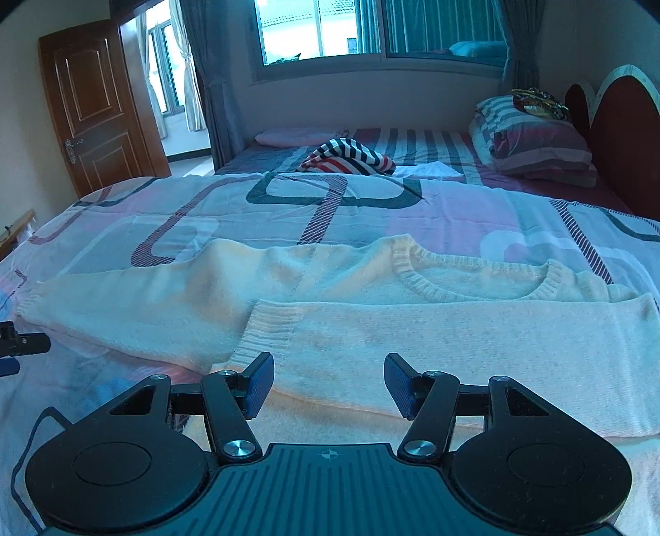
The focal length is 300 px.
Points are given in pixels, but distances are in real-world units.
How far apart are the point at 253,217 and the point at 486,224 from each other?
0.28 metres

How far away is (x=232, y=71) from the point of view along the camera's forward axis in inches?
62.78

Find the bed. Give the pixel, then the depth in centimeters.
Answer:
(288, 215), 37.1 centimeters

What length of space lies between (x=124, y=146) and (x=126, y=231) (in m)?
2.25

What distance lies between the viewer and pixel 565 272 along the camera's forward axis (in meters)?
0.23

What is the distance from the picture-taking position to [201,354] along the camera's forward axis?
0.21 metres

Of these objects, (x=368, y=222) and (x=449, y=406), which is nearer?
(x=449, y=406)

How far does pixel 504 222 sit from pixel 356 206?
7.18 inches

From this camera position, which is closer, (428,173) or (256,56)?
(428,173)

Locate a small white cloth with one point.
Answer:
(429,170)

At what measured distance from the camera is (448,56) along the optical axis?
1.35 m

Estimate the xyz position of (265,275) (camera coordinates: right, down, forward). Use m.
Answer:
(-0.057, -0.009, 0.273)

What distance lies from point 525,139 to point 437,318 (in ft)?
3.84

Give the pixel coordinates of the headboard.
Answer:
[619, 136]

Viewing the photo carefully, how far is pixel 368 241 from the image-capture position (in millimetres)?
314

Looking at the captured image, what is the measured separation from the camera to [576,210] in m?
0.33

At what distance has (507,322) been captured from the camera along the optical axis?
0.20 meters

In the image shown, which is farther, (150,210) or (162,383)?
(150,210)

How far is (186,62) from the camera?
110.89 inches

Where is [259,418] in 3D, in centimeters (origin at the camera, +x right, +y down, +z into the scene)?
(-4.2, 8.1, 17.2)
